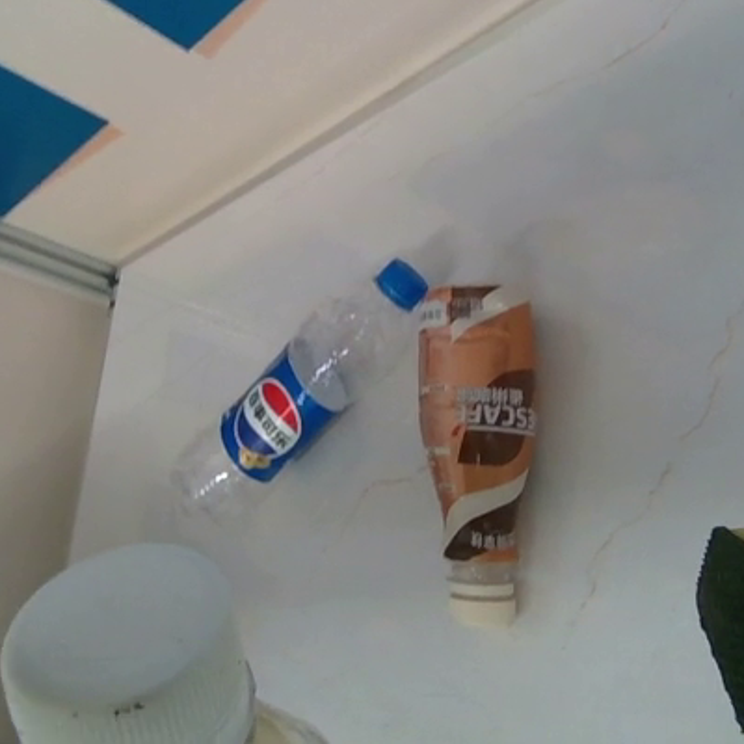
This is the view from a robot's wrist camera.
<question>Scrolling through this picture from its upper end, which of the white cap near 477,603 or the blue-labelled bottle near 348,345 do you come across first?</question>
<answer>the blue-labelled bottle</answer>
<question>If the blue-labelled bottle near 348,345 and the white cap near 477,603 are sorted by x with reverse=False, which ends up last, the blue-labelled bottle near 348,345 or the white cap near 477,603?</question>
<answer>the white cap</answer>
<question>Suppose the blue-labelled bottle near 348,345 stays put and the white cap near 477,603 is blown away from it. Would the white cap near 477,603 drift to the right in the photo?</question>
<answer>yes</answer>
